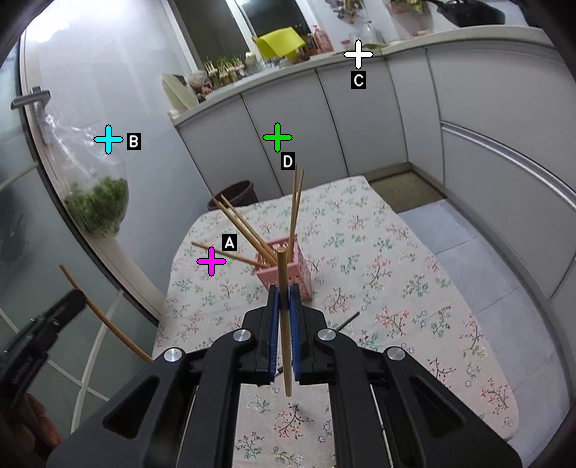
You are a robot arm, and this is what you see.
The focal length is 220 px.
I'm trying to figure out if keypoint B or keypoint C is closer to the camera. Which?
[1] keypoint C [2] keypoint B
2
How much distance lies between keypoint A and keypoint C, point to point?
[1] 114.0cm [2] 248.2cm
1
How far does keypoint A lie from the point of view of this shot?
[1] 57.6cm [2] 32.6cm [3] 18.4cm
1
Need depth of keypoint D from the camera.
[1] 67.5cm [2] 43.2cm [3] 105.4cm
3
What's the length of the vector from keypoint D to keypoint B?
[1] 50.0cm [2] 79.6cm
2
